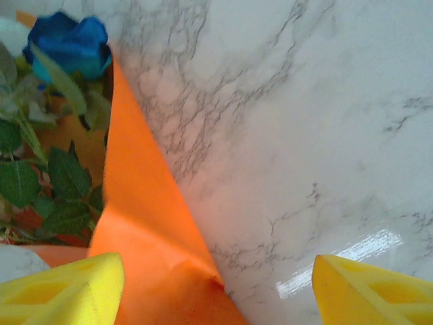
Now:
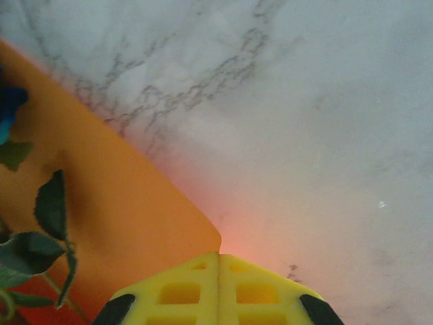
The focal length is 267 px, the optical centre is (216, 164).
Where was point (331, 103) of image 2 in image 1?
[321, 87]
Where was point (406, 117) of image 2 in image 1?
[352, 89]
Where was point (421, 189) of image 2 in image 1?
[367, 121]
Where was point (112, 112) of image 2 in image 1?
[215, 106]
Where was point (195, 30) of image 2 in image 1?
[261, 63]
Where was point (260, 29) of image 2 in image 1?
[289, 60]
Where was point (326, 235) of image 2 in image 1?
[329, 157]
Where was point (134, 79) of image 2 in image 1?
[230, 87]
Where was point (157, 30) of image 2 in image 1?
[244, 64]
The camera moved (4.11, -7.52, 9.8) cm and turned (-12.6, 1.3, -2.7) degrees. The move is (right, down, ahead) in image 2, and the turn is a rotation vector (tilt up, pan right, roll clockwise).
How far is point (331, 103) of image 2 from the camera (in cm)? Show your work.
In image 1: (321, 87)
Lens distortion: small
With the camera's turn undone = (321, 87) rotated by (12.6, -1.3, 2.7) degrees = (329, 25)
Parallax in y = 25 − 103 = -78 px
Pixels from centre = 25 − 164 = -139 px
Depth = (focal length × move down − pixels from centre × move ahead) ÷ parallax = (267 × (-7.52) − (-139) × 9.8) ÷ (-78) = (-2007.84 − (-1362.2)) ÷ (-78) = -645.64 ÷ (-78) = 8.3 cm
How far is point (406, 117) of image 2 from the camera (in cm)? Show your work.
In image 1: (352, 89)
Lens distortion: small
With the camera's turn undone = (352, 89) rotated by (12.6, -1.3, 2.7) degrees = (361, 29)
Parallax in y = 29 − 117 = -88 px
Pixels from centre = 29 − 164 = -135 px
Depth = (focal length × move down − pixels from centre × move ahead) ÷ parallax = (267 × (-7.52) − (-135) × 9.8) ÷ (-88) = (-2007.84 − (-1323)) ÷ (-88) = -684.84 ÷ (-88) = 7.8 cm
